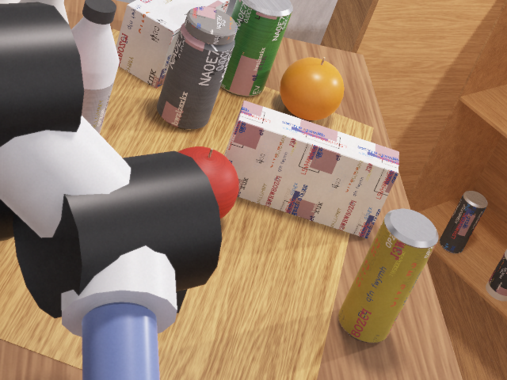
> Say how far the box seen at (154, 36) is from the can seen at (387, 275). Use meters.
As the crow flies, the box seen at (154, 36) to the can seen at (387, 275) is 0.43m.
> What depth does the camera see the can seen at (387, 275) at in meters?
The depth at the can seen at (387, 275) is 1.06m.
> Checking: how far is the box seen at (154, 36) from my camera right now in meters?
The box seen at (154, 36) appears at a camera distance of 1.32m.
> Of the point at (477, 247) and the point at (405, 294), is the latter farther from the camera?
no
> Which has the lower depth value, the point at (349, 128) or the point at (205, 166)?
Comparing how far the point at (349, 128) and the point at (205, 166) are from the camera, the nearer is the point at (205, 166).
